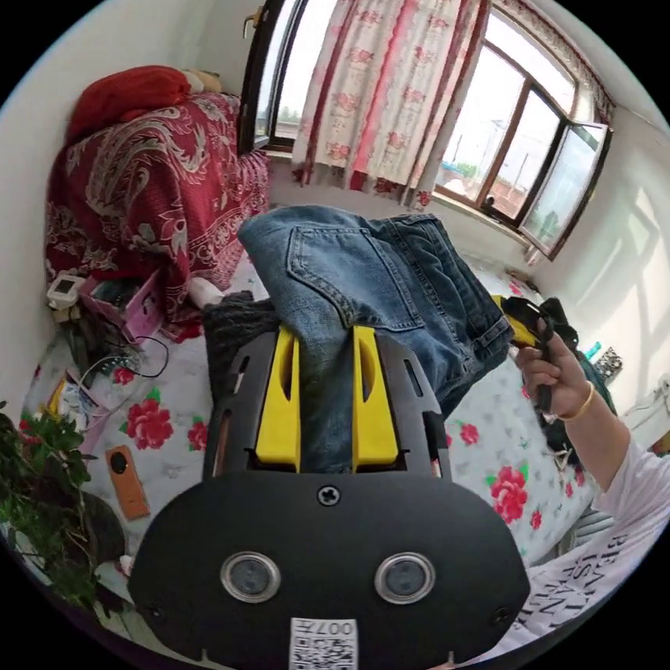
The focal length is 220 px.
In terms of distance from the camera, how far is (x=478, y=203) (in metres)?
1.589

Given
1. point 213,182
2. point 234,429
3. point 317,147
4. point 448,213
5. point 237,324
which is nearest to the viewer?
point 234,429

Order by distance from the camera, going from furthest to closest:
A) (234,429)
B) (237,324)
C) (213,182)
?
(213,182), (237,324), (234,429)

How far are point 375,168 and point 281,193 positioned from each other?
68.0 cm

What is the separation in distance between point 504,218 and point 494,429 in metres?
2.152

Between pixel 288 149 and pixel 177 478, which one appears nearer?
pixel 177 478

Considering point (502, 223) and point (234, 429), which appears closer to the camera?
point (234, 429)

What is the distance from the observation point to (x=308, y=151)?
1085 millimetres

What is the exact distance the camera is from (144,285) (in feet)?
1.773

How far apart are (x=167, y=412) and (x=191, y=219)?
62.0 centimetres

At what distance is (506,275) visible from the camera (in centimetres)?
174.9

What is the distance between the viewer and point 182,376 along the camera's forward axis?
609 mm

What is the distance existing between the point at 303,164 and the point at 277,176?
21.8 centimetres

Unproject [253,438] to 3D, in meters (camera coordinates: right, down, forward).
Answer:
(-0.027, 0.034, 0.065)

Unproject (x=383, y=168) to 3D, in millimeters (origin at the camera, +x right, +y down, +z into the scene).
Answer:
(337, -1126, 1210)

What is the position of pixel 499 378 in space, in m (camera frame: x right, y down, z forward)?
(0.803, 0.219, 0.882)

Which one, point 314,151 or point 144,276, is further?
point 314,151

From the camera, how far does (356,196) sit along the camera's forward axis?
1392mm

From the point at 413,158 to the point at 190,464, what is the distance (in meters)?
1.952

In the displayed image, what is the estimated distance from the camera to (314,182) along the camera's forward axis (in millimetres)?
1267

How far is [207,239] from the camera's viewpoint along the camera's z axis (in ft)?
2.217

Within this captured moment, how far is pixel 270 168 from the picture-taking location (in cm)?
118.8

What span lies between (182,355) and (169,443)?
0.995ft
